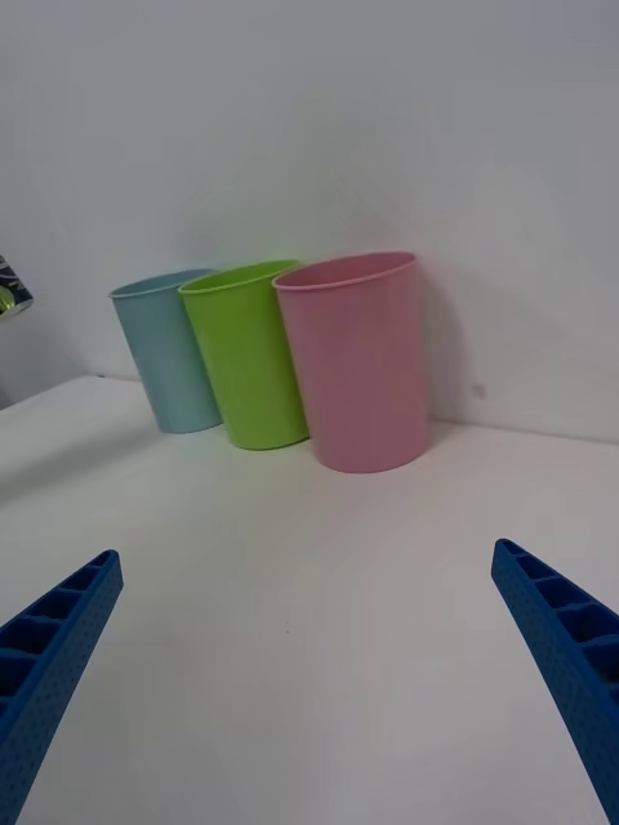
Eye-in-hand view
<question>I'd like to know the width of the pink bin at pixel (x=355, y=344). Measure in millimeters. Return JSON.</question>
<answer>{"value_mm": 132}</answer>
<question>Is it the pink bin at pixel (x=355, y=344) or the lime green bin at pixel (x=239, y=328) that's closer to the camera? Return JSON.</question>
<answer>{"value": "pink bin"}</answer>
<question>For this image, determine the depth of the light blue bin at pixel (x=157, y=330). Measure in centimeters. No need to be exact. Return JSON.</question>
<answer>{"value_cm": 67}</answer>
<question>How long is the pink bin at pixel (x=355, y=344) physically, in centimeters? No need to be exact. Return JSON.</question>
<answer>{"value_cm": 25}</answer>
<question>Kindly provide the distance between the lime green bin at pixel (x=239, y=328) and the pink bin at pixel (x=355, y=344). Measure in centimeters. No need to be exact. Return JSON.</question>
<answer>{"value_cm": 16}</answer>
